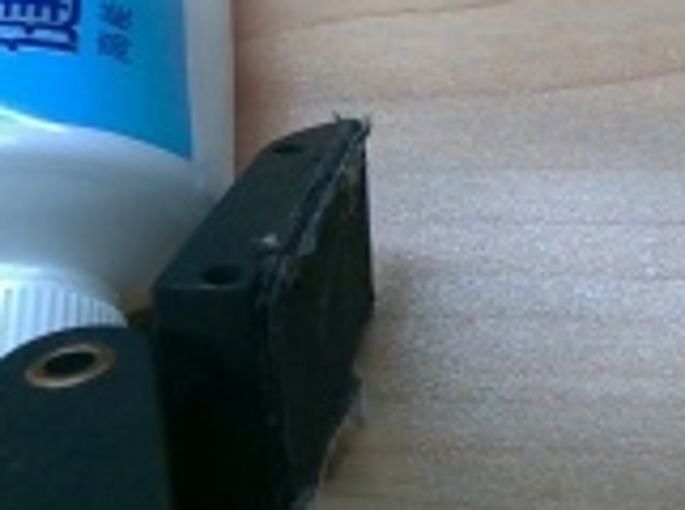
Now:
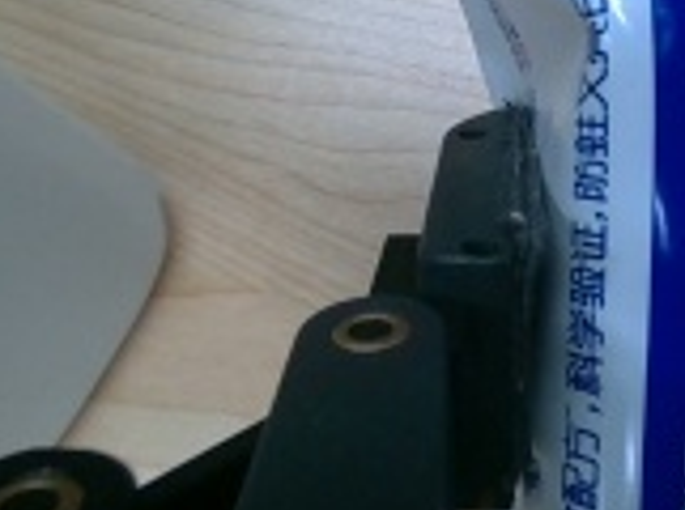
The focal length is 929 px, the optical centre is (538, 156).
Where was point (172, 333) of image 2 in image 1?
out of view
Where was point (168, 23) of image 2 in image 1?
out of view
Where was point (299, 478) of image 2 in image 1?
on the gripper
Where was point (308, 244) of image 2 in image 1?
out of view
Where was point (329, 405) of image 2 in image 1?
on the gripper
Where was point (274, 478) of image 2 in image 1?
on the gripper
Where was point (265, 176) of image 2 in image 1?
out of view
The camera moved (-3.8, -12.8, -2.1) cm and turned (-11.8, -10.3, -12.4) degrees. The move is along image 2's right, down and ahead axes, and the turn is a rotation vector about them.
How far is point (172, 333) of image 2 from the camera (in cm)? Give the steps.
In image 1: out of view, so can't triangulate
Depth ≈ 17.0 cm
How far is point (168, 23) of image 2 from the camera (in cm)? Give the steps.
In image 1: out of view, so can't triangulate
Depth ≈ 19.0 cm
